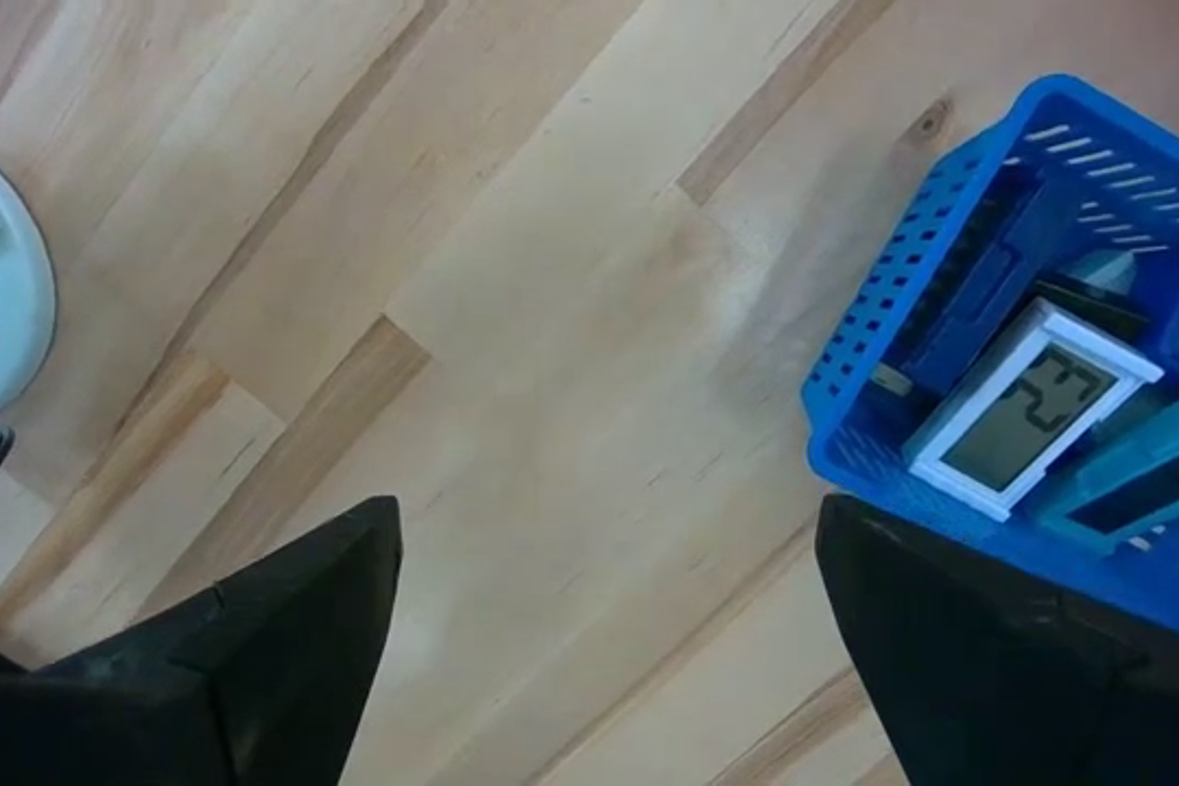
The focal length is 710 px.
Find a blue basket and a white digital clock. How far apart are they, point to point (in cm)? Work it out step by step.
Blue basket: at (1147, 182), depth ~ 18.5 cm
White digital clock: at (1055, 374), depth ~ 20.3 cm
Difference in the image plane ~ 5.1 cm
Depth difference = 20.3 - 18.5 = 1.8 cm
Straight-line distance = sqrt(difference in the image plane**2 + depth difference**2) = sqrt(5.1**2 + 1.8**2) = 5.4 cm
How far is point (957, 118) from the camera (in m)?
0.224
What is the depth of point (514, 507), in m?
0.259
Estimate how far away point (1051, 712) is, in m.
0.064
